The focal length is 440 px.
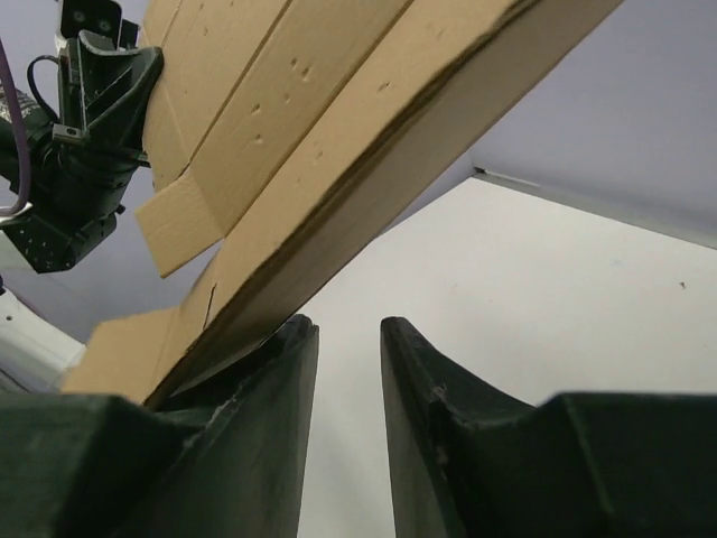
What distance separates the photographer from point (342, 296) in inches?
31.93

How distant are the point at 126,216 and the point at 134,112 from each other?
1.967 ft

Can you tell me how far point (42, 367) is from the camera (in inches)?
21.45

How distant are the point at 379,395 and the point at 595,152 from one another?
490 mm

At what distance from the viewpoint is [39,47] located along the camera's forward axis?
632mm

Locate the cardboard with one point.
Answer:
(336, 146)

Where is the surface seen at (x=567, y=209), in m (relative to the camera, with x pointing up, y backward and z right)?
(0.093, -0.721, 0.349)

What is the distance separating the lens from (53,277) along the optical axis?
2.630ft

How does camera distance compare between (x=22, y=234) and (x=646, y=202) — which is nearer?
(x=22, y=234)

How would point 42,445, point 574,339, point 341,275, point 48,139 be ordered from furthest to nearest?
point 341,275 > point 574,339 > point 48,139 > point 42,445

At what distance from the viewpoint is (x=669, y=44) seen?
48.6 cm

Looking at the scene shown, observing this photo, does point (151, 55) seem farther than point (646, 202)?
No

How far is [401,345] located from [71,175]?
14.35 inches

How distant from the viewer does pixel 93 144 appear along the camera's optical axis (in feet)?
0.976

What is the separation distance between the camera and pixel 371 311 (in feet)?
2.418

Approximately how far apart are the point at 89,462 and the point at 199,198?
0.202 metres

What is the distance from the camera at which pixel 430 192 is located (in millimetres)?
994

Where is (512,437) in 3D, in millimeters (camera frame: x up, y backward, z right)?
(-15, -37, 13)
